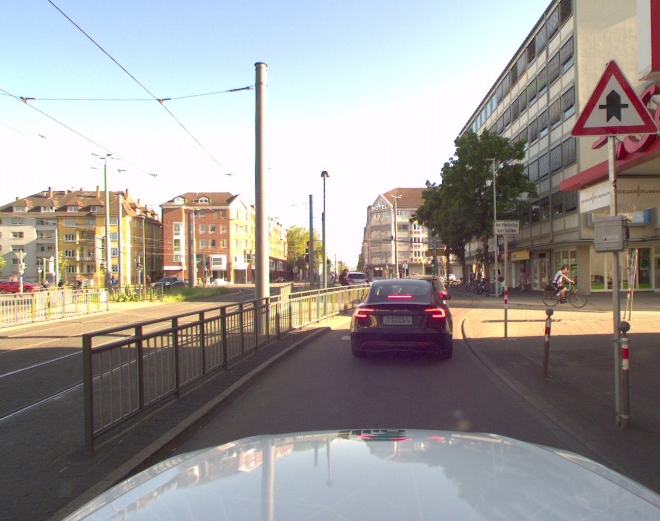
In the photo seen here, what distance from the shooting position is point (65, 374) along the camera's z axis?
6475mm

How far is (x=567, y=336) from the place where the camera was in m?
8.79

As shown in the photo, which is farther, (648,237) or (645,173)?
(648,237)

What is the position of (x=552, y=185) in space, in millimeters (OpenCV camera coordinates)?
(15757, -5160, 27846)

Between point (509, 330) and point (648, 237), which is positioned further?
point (648, 237)

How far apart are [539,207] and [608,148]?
95.7 ft

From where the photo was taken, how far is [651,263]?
77.7 feet

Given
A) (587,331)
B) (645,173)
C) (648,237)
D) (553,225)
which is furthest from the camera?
(553,225)

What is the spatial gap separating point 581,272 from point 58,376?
26.1 m

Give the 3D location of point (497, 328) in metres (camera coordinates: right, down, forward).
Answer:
(4.49, 1.78, 10.55)

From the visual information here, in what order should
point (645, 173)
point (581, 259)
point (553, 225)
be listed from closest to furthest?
point (645, 173), point (581, 259), point (553, 225)

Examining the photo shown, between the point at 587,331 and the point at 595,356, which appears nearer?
the point at 595,356

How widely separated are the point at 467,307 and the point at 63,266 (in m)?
78.2

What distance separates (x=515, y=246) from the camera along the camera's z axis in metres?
34.8

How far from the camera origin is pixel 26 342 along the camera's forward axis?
32.2 feet

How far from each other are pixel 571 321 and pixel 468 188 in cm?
1900

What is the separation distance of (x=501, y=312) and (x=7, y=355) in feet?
45.6

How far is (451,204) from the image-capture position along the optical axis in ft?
97.6

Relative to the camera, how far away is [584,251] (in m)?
23.9

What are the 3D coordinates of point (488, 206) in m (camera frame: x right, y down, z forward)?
(11.60, -3.85, 28.97)

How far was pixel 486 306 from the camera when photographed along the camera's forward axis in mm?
17457

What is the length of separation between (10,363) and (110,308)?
42.7 ft

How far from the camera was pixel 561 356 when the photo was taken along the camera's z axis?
6806 mm
